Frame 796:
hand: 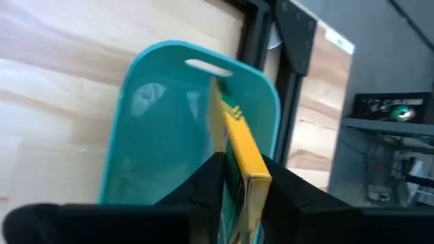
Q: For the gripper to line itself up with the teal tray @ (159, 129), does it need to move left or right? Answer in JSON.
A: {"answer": "left"}
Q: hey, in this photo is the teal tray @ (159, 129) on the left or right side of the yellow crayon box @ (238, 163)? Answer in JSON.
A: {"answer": "left"}
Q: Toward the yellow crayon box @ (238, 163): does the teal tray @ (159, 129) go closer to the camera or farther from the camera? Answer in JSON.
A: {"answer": "closer"}
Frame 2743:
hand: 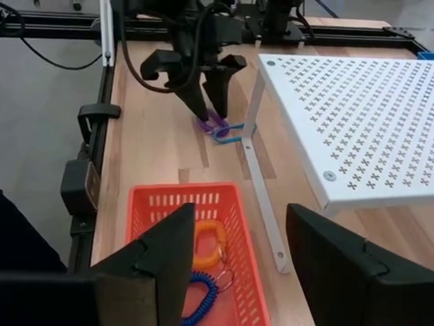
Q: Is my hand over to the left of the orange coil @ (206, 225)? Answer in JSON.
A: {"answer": false}
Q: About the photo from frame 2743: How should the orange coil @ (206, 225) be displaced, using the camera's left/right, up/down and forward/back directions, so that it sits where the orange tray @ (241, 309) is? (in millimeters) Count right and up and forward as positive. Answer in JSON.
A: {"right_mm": 33, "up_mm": -65, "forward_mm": -58}
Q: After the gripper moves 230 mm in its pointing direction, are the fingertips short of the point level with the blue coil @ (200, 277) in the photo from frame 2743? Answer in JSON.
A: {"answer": false}
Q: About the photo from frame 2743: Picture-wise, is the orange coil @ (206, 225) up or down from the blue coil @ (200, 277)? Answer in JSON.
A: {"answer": "up"}
